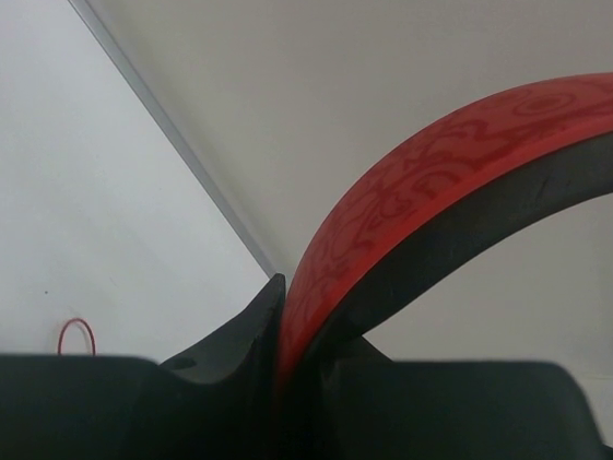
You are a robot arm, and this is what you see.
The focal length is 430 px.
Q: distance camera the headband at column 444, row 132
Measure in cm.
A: About 8.2 cm
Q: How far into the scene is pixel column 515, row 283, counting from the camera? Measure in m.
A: About 0.647 m
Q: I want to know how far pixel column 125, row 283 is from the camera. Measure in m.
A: About 0.517 m
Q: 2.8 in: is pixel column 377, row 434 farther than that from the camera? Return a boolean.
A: False
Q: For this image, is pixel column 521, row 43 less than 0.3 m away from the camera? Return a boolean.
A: False
